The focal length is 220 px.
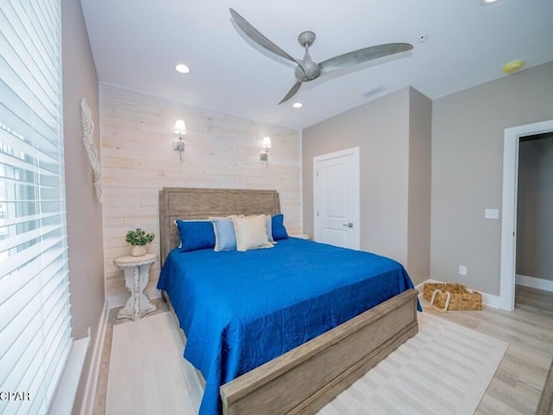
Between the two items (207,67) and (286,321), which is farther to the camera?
(207,67)

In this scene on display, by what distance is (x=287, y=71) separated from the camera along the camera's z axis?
2426 millimetres

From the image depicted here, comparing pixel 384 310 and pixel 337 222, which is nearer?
pixel 384 310

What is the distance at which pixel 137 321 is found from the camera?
235 centimetres

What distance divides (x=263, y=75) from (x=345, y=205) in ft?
7.24

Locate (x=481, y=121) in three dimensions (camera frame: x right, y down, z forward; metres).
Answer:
(2.52, -1.07, 2.85)

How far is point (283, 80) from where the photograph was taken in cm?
259

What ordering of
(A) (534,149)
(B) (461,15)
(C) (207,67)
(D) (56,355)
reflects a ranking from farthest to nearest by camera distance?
(A) (534,149) > (C) (207,67) > (B) (461,15) > (D) (56,355)

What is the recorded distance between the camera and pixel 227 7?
5.42 ft

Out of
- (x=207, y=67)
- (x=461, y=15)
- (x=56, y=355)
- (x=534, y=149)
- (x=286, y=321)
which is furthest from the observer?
(x=534, y=149)

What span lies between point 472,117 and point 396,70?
1.29m

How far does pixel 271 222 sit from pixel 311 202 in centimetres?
119

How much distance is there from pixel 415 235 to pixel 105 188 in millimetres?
3901

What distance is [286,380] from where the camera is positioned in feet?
4.12

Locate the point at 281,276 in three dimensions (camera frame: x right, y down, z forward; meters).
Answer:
(0.03, 0.51, 1.67)

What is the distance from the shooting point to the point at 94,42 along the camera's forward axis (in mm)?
1958

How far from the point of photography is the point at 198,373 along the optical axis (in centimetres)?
166

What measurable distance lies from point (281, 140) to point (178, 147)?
184 cm

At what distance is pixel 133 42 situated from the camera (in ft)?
6.46

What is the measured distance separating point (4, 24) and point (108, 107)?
2.43m

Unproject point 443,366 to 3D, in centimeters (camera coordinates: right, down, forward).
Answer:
(128, 123, 177)

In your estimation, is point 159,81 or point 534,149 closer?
point 159,81

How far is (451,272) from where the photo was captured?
10.2 ft
